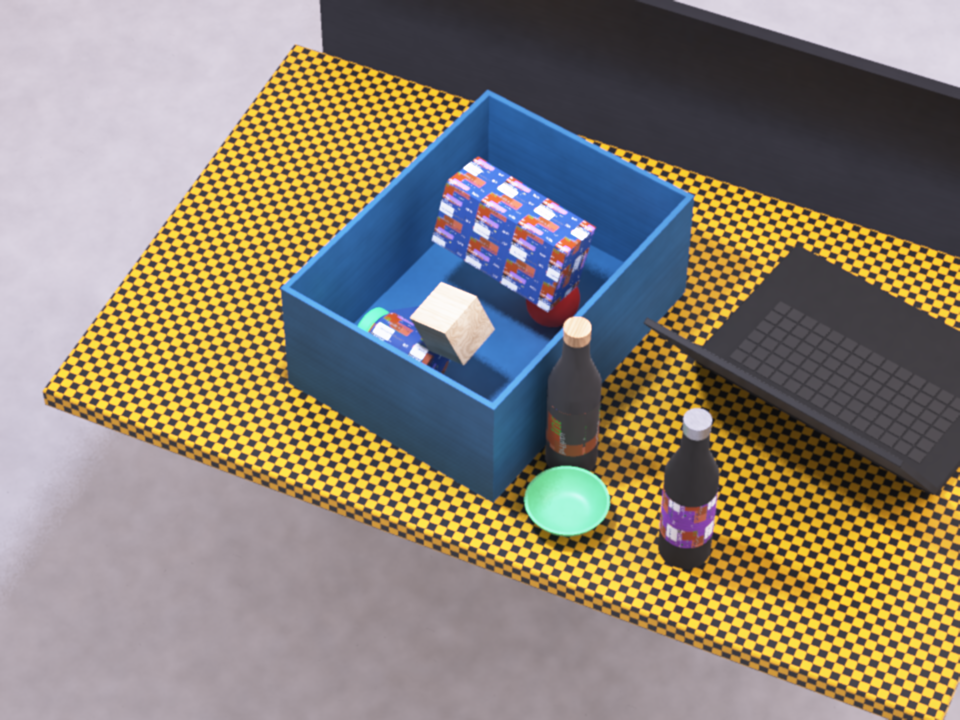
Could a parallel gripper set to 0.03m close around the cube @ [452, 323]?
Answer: No
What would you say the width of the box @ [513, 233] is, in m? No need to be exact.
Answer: 0.1m
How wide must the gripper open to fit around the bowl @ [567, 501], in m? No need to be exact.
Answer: 0.1m
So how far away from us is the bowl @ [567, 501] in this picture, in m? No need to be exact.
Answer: 3.0m
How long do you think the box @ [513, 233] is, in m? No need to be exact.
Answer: 0.2m
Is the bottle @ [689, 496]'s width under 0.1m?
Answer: Yes
